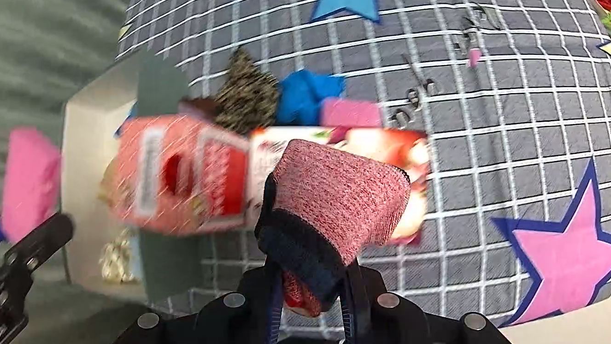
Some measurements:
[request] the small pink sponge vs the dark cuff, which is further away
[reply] The small pink sponge.
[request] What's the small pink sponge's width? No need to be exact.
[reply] 23 millimeters.
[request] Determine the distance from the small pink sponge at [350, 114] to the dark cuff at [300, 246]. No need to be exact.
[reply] 155 millimeters.
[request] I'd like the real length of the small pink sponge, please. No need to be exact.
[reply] 51 millimeters.
